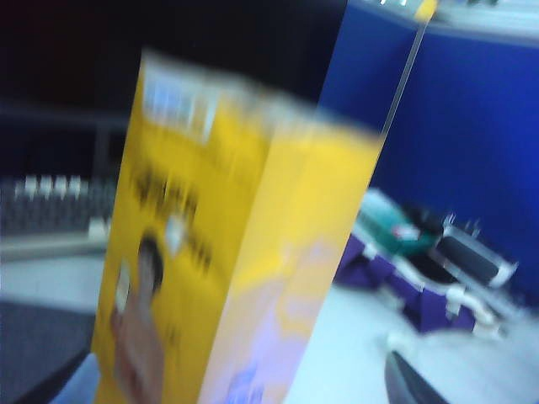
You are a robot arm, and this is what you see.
In the gripper's forward direction, the gap from the tips to the yellow paper bag at pixel [245, 253] measures 8.5 centimeters.
